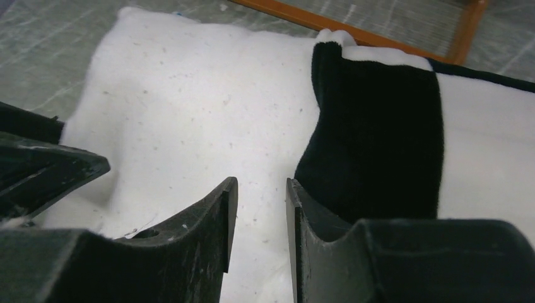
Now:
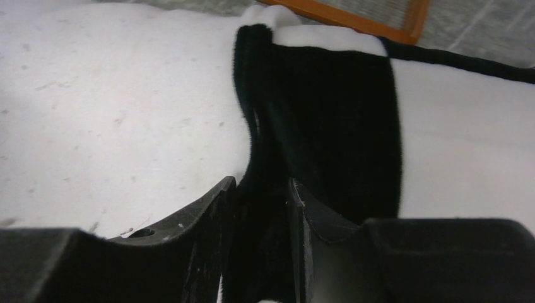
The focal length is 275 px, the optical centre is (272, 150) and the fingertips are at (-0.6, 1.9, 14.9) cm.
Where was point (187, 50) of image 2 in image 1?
[277, 57]
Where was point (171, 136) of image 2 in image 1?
[263, 116]
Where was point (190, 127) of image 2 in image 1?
[277, 110]
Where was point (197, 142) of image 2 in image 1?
[281, 122]
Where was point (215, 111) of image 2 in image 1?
[296, 100]
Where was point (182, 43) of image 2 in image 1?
[274, 52]
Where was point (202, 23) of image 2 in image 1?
[288, 40]
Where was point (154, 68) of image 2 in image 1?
[254, 67]
